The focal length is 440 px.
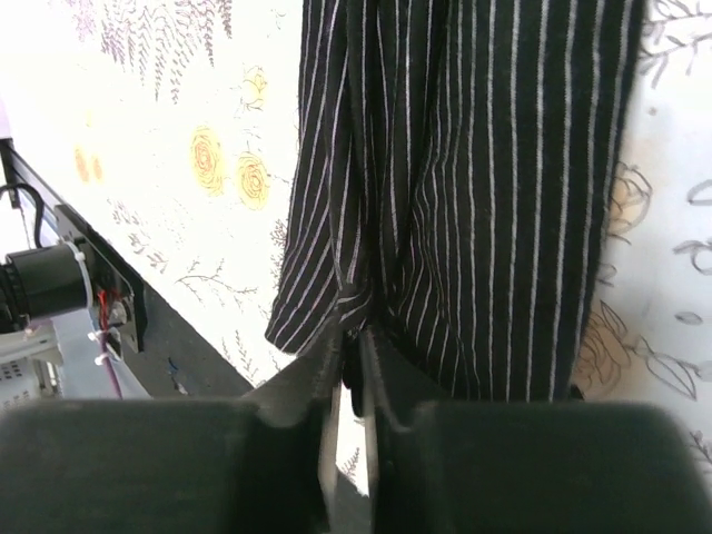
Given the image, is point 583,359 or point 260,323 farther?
point 260,323

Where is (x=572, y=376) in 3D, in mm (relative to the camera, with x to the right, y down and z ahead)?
(56, 27, 112)

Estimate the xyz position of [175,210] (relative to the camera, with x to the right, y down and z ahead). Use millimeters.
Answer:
(-109, -37, 261)

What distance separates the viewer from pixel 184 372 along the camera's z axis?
12.48 inches

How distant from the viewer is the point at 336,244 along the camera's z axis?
0.13 m

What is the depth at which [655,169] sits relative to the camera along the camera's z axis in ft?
0.30

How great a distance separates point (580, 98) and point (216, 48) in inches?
6.32

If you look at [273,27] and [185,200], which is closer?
[273,27]

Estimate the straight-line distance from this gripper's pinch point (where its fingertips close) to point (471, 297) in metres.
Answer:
0.05

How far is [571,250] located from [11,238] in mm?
736

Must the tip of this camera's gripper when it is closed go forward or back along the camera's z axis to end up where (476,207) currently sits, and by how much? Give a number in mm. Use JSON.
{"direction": "back", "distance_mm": 37}

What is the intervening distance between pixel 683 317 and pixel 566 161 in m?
0.04

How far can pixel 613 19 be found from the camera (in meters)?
0.09

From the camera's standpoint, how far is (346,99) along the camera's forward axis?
0.417ft

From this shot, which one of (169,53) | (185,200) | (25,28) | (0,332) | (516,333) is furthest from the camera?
(25,28)

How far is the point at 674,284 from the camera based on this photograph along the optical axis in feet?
0.31

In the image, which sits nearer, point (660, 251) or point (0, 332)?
point (660, 251)

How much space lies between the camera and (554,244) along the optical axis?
10.4 centimetres

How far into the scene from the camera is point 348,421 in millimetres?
190

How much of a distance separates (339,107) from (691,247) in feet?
0.31

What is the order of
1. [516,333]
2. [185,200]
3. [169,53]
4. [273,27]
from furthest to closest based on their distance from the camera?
[185,200]
[169,53]
[273,27]
[516,333]

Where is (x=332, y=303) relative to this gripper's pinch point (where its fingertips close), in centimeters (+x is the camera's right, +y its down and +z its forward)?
(-0.7, -0.8, 0.2)

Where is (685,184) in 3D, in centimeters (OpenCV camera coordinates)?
(6.8, -1.8, 8.9)

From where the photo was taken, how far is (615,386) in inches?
4.29

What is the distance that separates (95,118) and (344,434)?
0.958 feet

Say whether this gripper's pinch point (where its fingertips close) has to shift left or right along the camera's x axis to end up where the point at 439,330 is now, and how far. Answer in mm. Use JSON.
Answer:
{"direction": "right", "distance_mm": 26}
